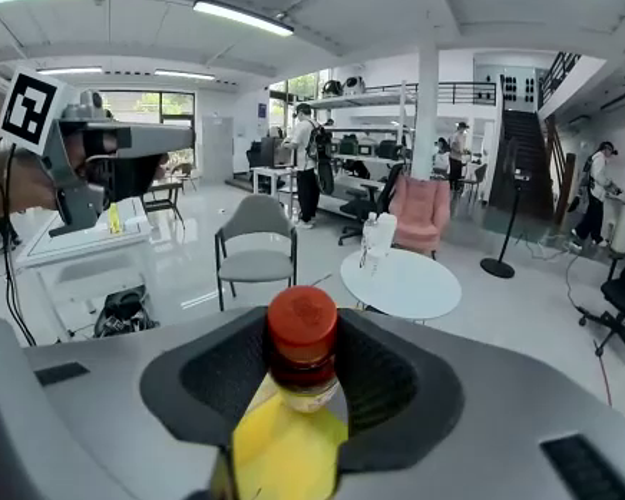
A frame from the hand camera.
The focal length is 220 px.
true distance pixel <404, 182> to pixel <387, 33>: 2.24 m
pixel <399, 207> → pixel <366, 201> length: 0.44 m
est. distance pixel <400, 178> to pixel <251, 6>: 2.83 m
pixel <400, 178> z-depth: 2.41 m
